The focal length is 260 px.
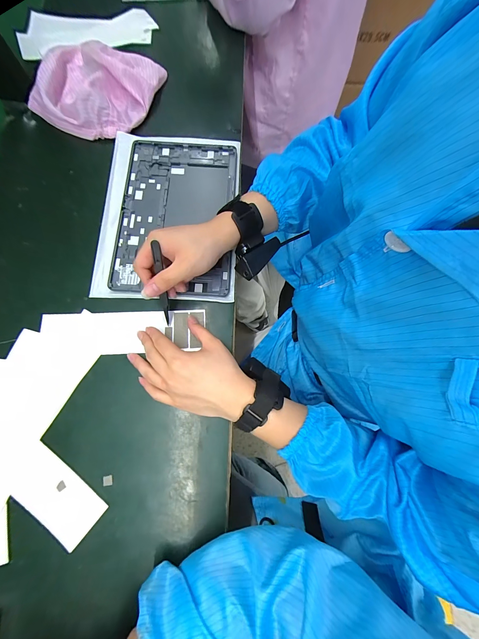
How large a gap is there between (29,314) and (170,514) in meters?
0.317

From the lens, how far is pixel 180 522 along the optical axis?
0.969ft

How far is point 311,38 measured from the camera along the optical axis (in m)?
0.505

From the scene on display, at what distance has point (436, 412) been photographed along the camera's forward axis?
0.546 ft

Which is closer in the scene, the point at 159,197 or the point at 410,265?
the point at 410,265

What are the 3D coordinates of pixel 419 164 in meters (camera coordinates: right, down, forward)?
(0.123, -0.106, 0.176)

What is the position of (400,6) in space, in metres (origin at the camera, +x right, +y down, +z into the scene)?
(0.487, -0.950, 0.778)

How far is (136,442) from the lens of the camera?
0.319 meters

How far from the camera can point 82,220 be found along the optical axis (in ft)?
1.283

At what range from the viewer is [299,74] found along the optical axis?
21.96 inches

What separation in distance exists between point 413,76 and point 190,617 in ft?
1.564

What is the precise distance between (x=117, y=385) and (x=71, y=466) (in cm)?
10.4

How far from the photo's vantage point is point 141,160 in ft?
1.363

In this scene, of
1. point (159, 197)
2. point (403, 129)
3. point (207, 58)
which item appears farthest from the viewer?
point (207, 58)

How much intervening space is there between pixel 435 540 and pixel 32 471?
42.1 cm

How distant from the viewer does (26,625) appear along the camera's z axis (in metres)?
0.274

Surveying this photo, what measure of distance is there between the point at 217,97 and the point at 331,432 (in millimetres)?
738

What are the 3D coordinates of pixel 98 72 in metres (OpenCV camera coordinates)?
(-0.234, -0.411, 0.426)

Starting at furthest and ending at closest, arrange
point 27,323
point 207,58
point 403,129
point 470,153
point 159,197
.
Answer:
point 207,58, point 159,197, point 27,323, point 403,129, point 470,153

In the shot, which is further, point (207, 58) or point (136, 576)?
point (207, 58)

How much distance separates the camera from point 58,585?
284mm

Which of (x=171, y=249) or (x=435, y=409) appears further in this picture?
(x=171, y=249)

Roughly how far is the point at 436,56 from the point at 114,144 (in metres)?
0.434
